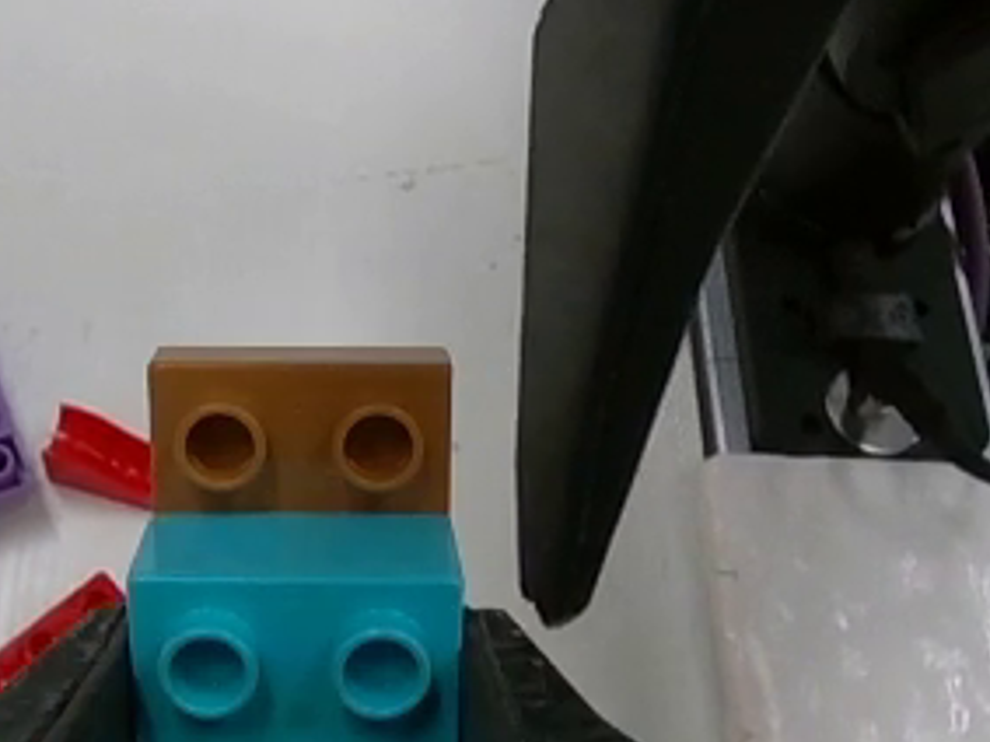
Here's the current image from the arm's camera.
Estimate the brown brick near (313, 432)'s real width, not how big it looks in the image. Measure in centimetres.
Around 1.8 centimetres across.
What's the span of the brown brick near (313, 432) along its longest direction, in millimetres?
I'd guess 31 millimetres.
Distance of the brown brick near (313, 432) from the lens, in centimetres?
14.5 centimetres or so.
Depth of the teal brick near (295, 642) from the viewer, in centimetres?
Looks like 13.0 centimetres.
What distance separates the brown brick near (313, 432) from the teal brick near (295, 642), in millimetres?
Somewhere around 25 millimetres.
